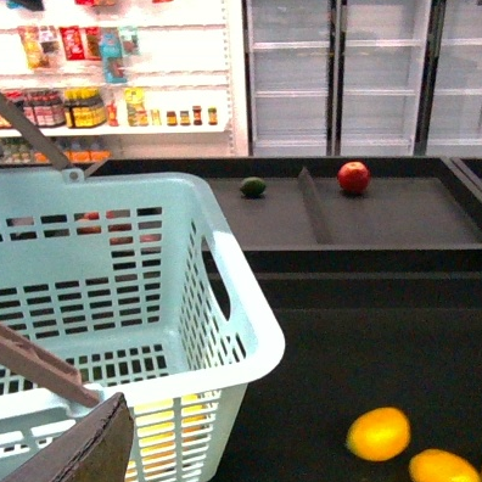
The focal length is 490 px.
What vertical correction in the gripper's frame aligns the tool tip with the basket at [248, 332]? 4.9in down
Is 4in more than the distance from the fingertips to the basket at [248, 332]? no
